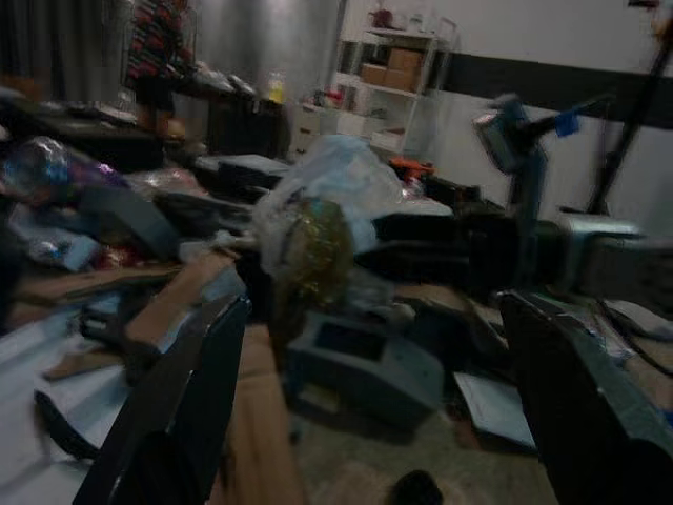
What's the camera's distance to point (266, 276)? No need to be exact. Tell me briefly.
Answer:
Depth: 35 cm.
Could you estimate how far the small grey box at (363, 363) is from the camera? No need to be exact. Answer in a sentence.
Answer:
The small grey box at (363, 363) sits about 27 cm away.
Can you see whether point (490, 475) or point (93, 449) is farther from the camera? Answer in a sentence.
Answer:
Point (490, 475) is more distant.
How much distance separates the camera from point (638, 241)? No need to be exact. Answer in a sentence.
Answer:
The camera is 28 cm from point (638, 241).
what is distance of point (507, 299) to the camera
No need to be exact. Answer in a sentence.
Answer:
Point (507, 299) sits about 11 cm away.
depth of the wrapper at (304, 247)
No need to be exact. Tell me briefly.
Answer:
31 cm, roughly.
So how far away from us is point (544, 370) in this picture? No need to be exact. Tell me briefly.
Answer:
9 cm or so.
